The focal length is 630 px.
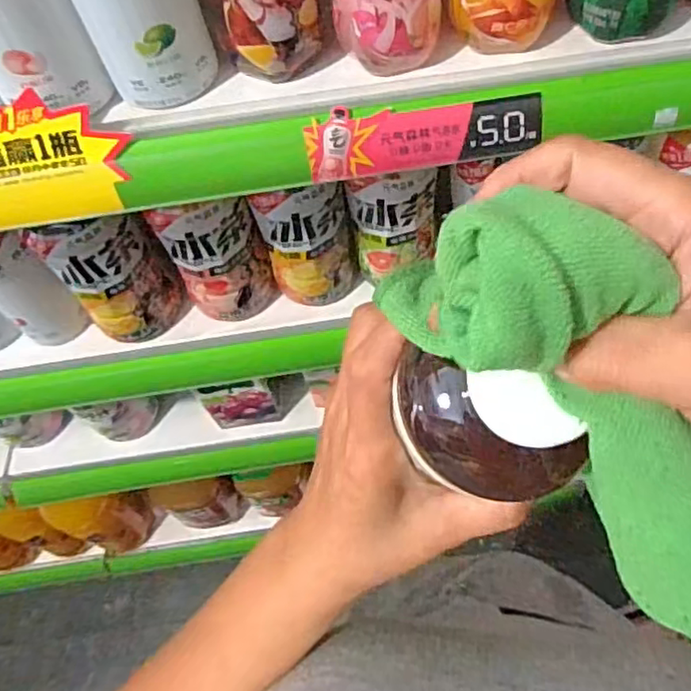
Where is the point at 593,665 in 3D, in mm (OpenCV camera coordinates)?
(106, 130, 300)

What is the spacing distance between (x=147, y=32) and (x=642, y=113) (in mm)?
309

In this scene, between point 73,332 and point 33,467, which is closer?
point 73,332

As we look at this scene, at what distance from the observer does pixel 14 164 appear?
1.271ft

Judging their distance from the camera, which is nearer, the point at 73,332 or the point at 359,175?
the point at 359,175

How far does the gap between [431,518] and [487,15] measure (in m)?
0.277

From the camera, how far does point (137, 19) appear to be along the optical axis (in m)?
0.329

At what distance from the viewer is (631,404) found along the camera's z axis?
0.172 m

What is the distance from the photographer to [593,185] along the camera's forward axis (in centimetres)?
17.1

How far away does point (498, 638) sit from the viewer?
32.2 cm

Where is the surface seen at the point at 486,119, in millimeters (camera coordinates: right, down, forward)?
(89, -143, 374)

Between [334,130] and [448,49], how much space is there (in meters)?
0.095

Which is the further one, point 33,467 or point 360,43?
point 33,467

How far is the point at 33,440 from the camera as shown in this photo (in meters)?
1.007

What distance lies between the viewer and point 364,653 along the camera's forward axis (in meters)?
0.313

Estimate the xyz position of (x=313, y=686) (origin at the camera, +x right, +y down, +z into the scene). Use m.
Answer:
(-0.012, 0.135, 0.301)

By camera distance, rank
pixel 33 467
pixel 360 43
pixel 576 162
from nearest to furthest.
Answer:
pixel 576 162
pixel 360 43
pixel 33 467

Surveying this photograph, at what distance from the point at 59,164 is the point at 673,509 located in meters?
0.374

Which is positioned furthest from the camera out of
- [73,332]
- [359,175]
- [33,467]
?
[33,467]

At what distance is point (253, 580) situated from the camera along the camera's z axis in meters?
0.325

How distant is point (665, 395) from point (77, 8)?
355 mm

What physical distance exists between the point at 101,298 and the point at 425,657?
41.8 cm

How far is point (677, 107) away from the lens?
0.376m
